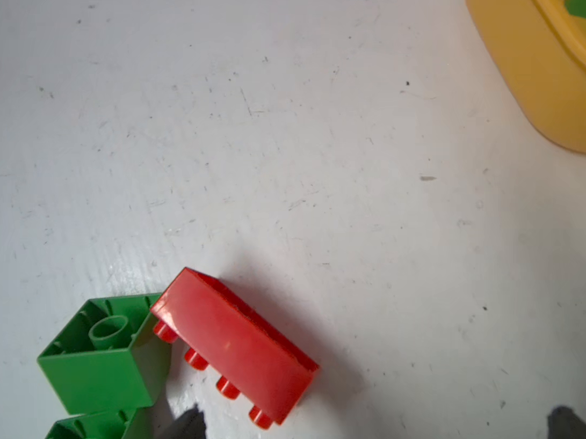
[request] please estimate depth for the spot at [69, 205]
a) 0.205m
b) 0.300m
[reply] a)
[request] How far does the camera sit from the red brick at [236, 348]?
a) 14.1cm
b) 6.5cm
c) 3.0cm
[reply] a)
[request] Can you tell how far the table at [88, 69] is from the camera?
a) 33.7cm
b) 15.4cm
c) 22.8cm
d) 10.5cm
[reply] c)
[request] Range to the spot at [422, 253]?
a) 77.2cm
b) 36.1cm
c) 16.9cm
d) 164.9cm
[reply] c)
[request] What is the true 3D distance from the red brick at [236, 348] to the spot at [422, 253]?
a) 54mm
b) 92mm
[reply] b)
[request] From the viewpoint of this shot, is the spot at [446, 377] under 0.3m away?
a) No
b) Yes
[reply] b)
